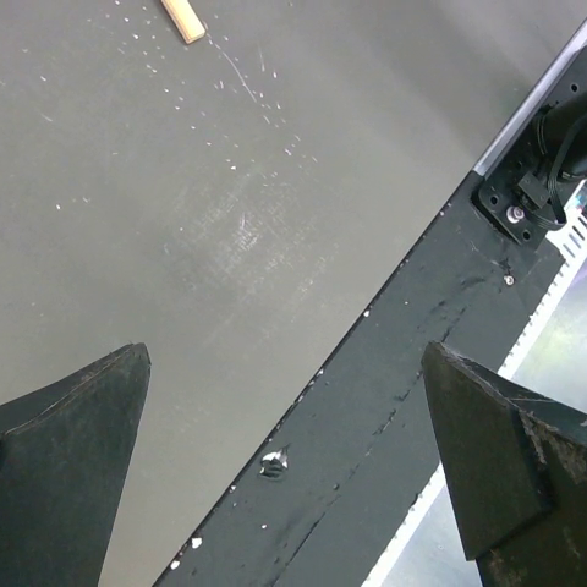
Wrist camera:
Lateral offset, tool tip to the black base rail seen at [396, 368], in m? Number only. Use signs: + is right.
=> 0.081
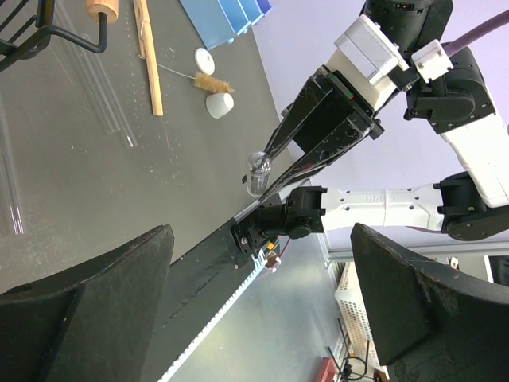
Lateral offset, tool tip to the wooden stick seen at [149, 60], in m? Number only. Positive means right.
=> -0.166
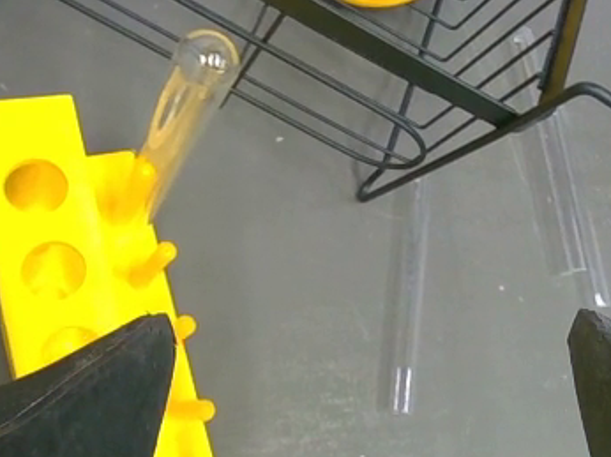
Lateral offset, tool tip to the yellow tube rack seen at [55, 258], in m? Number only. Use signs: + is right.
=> -0.114
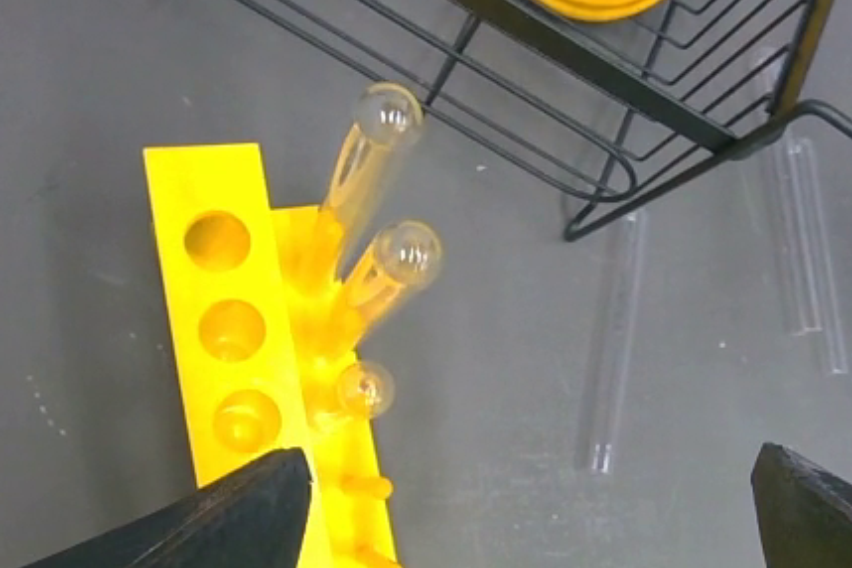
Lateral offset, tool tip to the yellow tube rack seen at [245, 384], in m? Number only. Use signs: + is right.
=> -0.096
